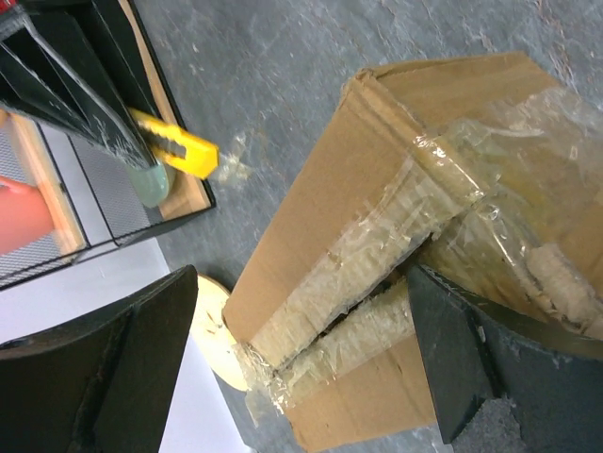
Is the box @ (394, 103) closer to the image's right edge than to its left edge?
yes
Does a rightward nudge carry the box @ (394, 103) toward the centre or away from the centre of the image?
away from the centre
